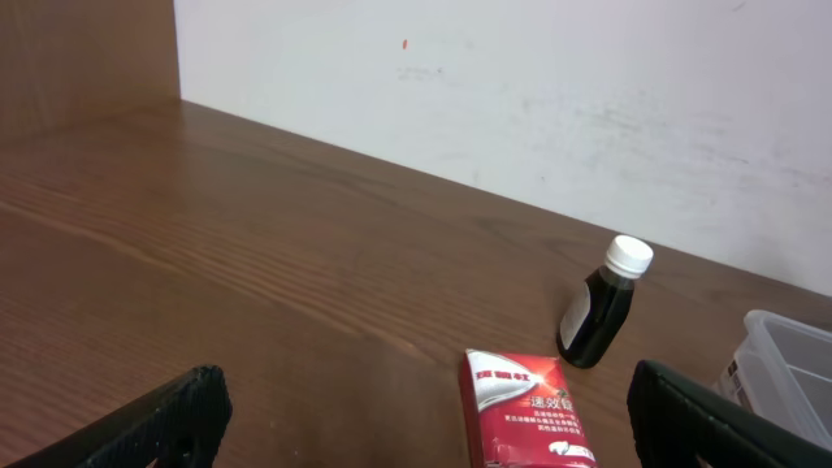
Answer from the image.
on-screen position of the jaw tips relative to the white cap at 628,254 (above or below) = below
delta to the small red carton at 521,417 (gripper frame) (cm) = right: 6, down: 14, forward: 11
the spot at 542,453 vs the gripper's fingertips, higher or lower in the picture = lower
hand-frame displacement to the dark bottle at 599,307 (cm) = right: 14, down: 12, forward: 20
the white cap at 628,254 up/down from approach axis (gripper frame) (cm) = down: 8
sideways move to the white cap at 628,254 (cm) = right: 15
